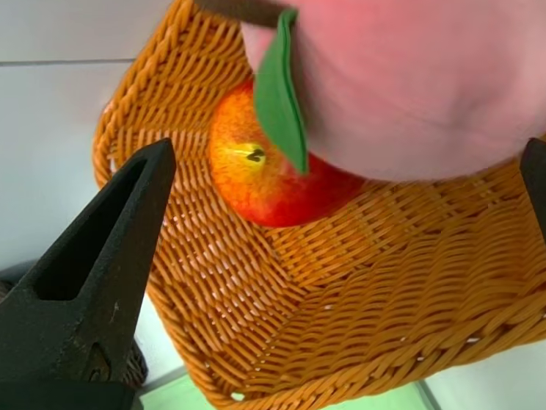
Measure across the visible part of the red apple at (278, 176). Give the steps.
True size ≈ 7.3 cm
Endpoints: (212, 117), (323, 217)
Apparent size = √((323 - 212)² + (217 - 117)²) = 149 px
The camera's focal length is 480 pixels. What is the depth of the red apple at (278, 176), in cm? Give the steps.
Distance = focal length · true size / apparent size = 480 · 7.3 / 149 = 23.5 cm
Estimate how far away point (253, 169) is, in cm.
22.8
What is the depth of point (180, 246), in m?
0.305
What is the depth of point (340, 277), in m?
0.294
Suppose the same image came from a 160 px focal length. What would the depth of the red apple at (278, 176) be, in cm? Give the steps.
Distance = focal length · true size / apparent size = 160 · 7.3 / 149 = 7.8 cm
